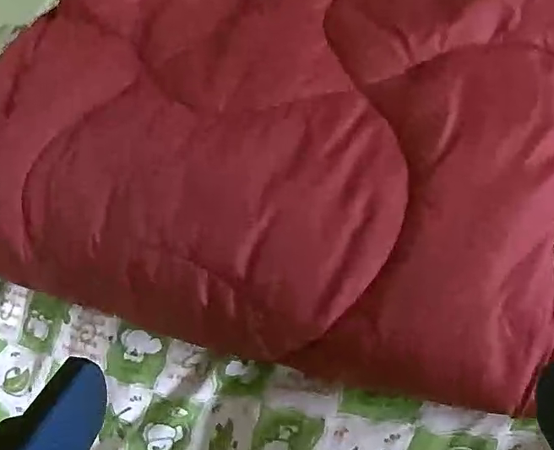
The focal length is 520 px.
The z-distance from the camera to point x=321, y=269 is 0.198 m.
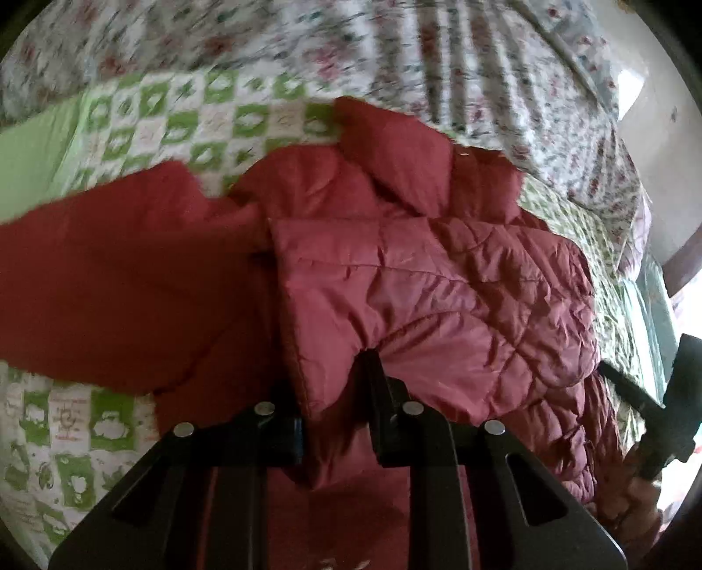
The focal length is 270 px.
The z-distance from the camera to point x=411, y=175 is 0.241 m.
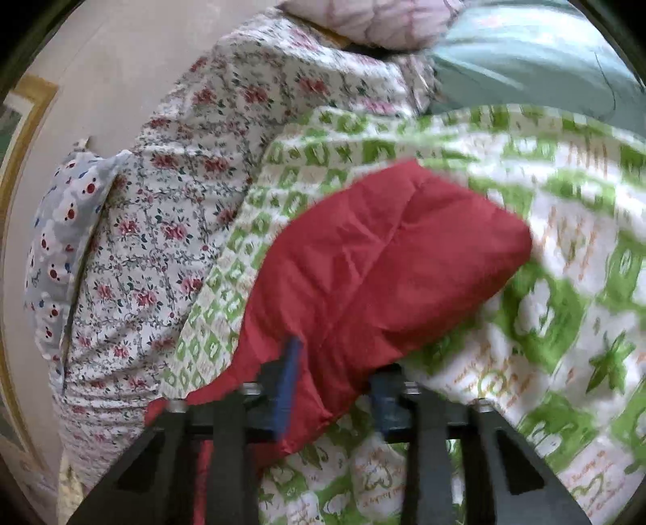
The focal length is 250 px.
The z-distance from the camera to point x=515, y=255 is 0.078 m.
